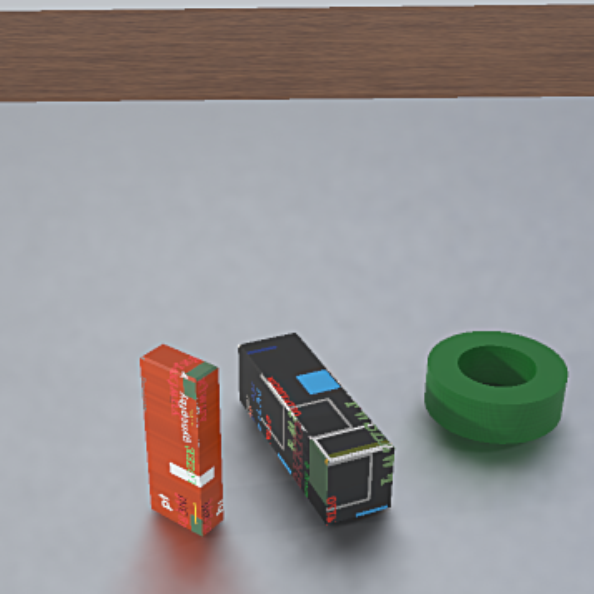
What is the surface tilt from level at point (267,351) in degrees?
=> 0
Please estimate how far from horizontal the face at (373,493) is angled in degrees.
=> 90
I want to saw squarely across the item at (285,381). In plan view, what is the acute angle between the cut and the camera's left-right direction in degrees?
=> 24
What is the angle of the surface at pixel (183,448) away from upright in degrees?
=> 0
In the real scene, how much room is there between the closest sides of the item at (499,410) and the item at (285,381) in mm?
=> 43
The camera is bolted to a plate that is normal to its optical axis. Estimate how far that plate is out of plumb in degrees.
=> 29
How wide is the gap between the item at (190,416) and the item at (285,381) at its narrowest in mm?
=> 33
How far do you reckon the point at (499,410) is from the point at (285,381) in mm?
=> 85
